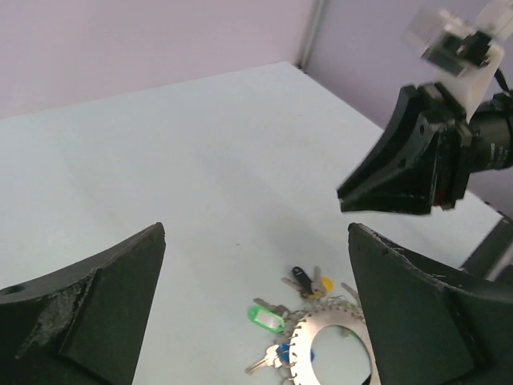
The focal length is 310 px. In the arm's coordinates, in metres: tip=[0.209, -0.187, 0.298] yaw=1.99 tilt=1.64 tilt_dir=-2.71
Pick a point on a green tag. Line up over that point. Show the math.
Green tag: pixel (260, 316)
Spot straight below the gripper: (211, 381)
Error right in the image ~ 0.058 m
Error up in the image ~ 0.078 m
Image right, in the arm's axes = (cos(yaw), sin(yaw)) = (cos(1.99), sin(1.99)) = (-0.407, 0.913)
Image up, in the arm's axes = (-sin(yaw), cos(yaw)) = (-0.913, -0.407)
Move = error right * image right + error up * image up = 0.058 * (-0.407, 0.913) + 0.078 * (-0.913, -0.407) = (-0.095, 0.021) m
Goal = tip + move = (0.209, -0.187) + (-0.095, 0.021) = (0.114, -0.166) m
Length of the move = sqrt((-0.095)**2 + 0.021**2) = 0.097 m
Lined up before moving (within 0.02 m)? 0.097 >= 0.02, so no
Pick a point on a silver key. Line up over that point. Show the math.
Silver key: pixel (271, 356)
Spot straight below the gripper: (211, 381)
Error right in the image ~ 0.071 m
Error up in the image ~ 0.030 m
Image right, in the arm's axes = (cos(yaw), sin(yaw)) = (cos(1.99), sin(1.99)) = (-0.407, 0.913)
Image up, in the arm's axes = (-sin(yaw), cos(yaw)) = (-0.913, -0.407)
Move = error right * image right + error up * image up = 0.071 * (-0.407, 0.913) + 0.030 * (-0.913, -0.407) = (-0.056, 0.053) m
Goal = tip + move = (0.209, -0.187) + (-0.056, 0.053) = (0.153, -0.134) m
Length of the move = sqrt((-0.056)**2 + 0.053**2) = 0.077 m
Lined up before moving (within 0.02 m)? 0.077 >= 0.02, so no
